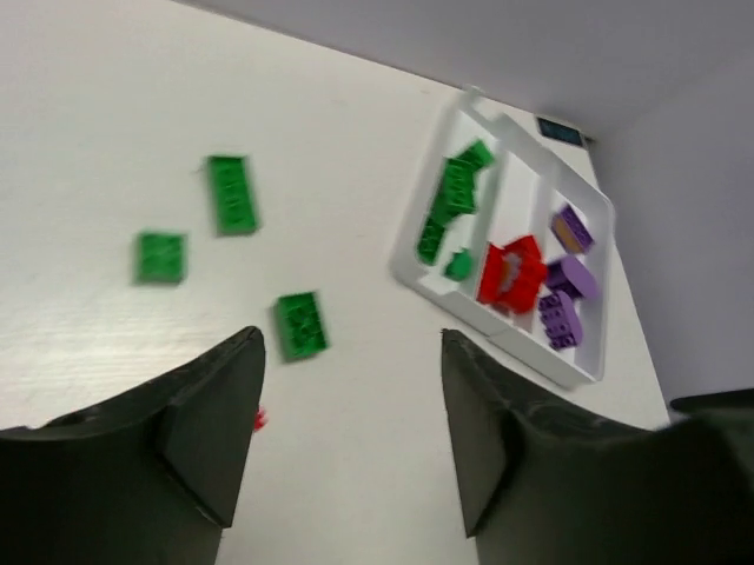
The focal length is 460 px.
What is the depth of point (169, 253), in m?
0.32
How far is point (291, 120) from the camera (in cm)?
43.0
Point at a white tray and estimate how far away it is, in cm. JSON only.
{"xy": [527, 185], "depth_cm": 59.3}
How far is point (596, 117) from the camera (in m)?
0.70
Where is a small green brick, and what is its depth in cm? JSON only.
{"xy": [160, 264], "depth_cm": 31.4}
